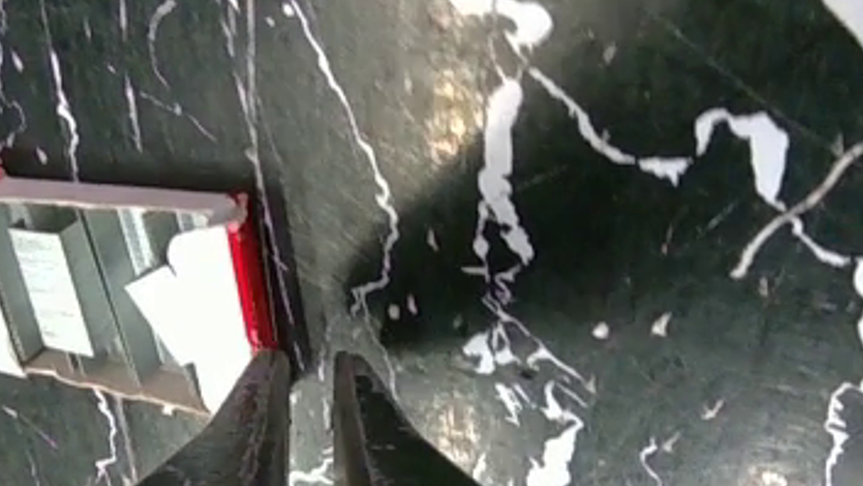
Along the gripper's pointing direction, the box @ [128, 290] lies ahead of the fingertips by 2.0cm.
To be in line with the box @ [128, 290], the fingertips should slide 3.2cm to the left.
